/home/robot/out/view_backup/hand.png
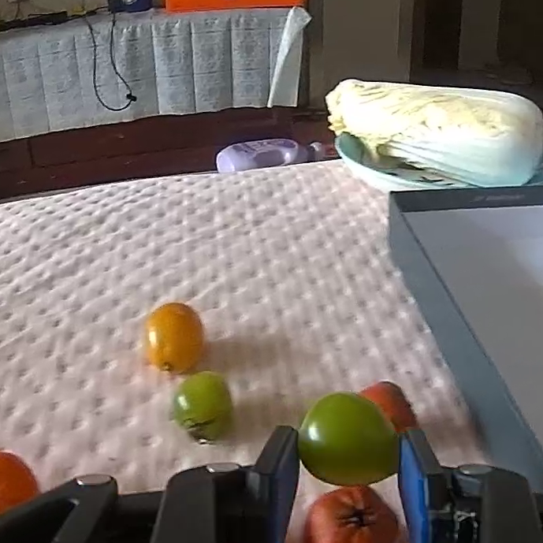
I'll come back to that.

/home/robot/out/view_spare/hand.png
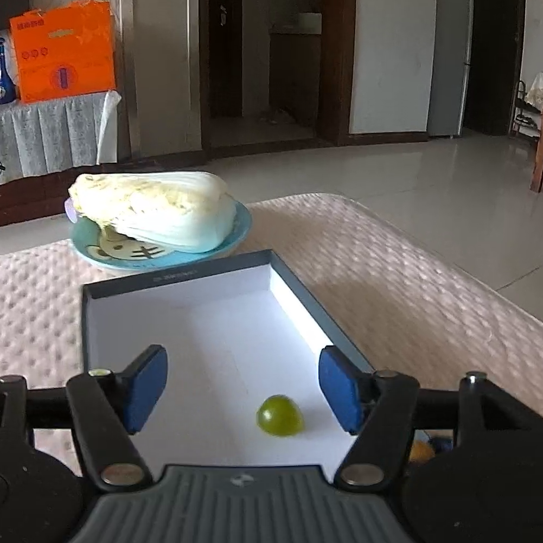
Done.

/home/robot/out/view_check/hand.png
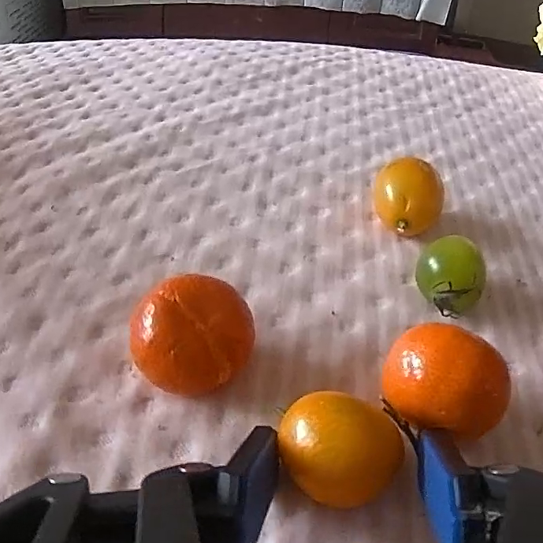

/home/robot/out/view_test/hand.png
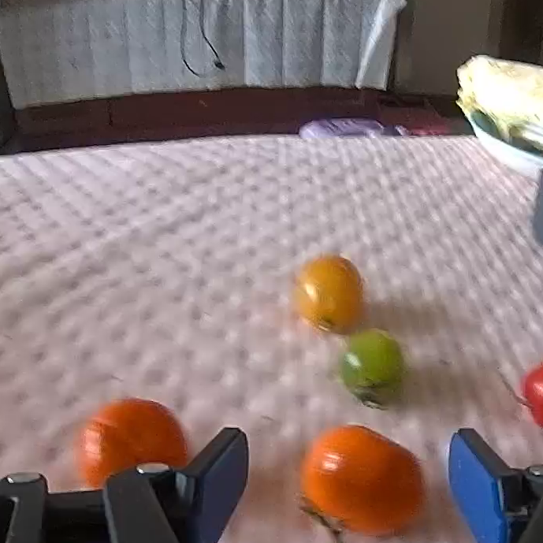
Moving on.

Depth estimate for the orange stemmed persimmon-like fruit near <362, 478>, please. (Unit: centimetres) 17.4
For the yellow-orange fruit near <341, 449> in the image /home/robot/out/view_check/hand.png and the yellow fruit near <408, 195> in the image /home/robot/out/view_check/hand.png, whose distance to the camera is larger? yellow fruit
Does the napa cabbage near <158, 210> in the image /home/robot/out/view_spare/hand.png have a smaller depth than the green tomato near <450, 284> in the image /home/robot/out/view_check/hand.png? No
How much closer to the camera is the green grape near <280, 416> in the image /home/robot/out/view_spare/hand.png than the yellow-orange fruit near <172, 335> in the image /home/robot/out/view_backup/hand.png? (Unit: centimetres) 4.7
